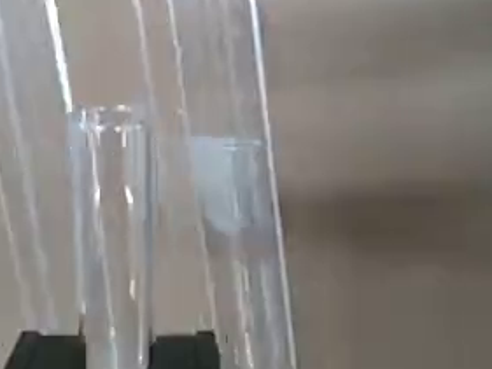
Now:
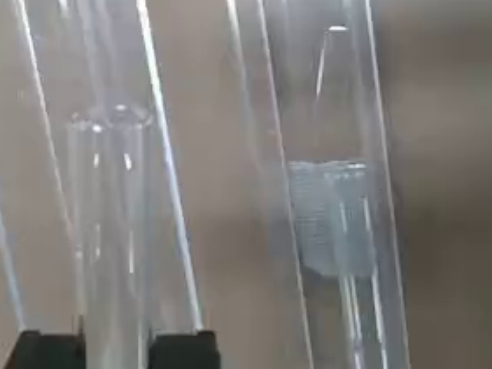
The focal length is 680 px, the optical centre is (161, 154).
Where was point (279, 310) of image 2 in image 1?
[186, 271]
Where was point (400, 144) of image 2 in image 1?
[281, 129]
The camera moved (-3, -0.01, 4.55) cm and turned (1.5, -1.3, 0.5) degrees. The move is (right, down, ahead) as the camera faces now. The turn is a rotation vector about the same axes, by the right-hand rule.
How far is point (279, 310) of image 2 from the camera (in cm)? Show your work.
Match in image 1: (186, 271)
Lens distortion: small
Without the rotation = (186, 271) rotated by (-1.5, 1.3, -0.5) degrees = (203, 289)
Disparity in x = 203 - 279 = -76 px
Pixels from centre = 203 - 161 = 42 px
Depth = (focal length × move right - pixels from centre × move ahead) / disparity = (680 × (-3) - 42 × 4.55) / (-76) = (-2040 - 191.1) / (-76) = -2231.1 / (-76) = 29.4 cm
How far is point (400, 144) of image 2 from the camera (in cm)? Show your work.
Match in image 1: (281, 129)
Lens distortion: small
Without the rotation = (281, 129) rotated by (-1.5, 1.3, -0.5) degrees = (297, 146)
Disparity in x = 297 - 400 = -103 px
Pixels from centre = 297 - 161 = 136 px
Depth = (focal length × move right - pixels from centre × move ahead) / disparity = (680 × (-3) - 136 × 4.55) / (-103) = (-2040 - 618.8) / (-103) = -2658.8 / (-103) = 25.8 cm
